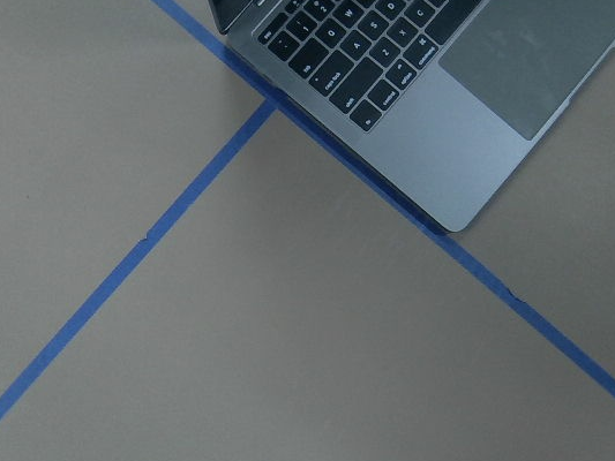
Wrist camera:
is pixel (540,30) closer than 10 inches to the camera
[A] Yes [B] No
[B] No
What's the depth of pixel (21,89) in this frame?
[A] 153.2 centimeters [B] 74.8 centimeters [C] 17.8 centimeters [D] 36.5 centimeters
[D] 36.5 centimeters
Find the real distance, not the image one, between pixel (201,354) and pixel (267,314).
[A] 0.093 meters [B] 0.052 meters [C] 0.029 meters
[B] 0.052 meters
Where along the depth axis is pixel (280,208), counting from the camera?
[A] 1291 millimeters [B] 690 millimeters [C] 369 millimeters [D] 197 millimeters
[C] 369 millimeters
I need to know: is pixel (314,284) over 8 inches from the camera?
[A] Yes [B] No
[A] Yes
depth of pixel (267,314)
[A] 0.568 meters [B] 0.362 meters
[B] 0.362 meters
